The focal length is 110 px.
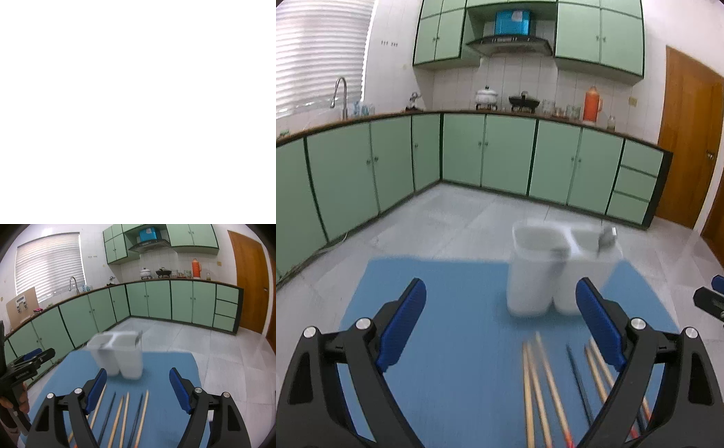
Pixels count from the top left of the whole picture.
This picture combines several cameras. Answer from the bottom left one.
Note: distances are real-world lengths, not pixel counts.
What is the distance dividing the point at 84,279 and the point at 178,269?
6.273 ft

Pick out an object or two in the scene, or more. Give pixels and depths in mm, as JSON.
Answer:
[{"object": "white two-compartment utensil holder", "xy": [120, 353], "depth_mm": 252}, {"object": "blue mat", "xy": [165, 379], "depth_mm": 295}]

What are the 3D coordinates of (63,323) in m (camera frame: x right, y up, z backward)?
(-1.021, 0.248, -1.167)

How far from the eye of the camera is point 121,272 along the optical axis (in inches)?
94.78

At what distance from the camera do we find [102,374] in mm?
101

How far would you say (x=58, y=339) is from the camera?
3.781 feet

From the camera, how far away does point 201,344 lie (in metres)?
1.186

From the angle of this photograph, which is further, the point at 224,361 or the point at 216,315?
the point at 216,315

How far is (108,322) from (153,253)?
1.799 meters

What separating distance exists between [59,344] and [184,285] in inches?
79.77

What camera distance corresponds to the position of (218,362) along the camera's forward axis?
0.878m

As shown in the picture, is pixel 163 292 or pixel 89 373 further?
pixel 163 292

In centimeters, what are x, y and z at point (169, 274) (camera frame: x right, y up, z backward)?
(58.2, 123.2, -161.8)

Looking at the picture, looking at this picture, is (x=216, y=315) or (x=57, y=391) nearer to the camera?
(x=57, y=391)

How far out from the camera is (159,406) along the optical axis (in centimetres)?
22.3

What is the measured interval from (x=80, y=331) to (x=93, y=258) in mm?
1693

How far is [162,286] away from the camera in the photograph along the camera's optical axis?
1548mm

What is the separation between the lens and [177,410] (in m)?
0.204
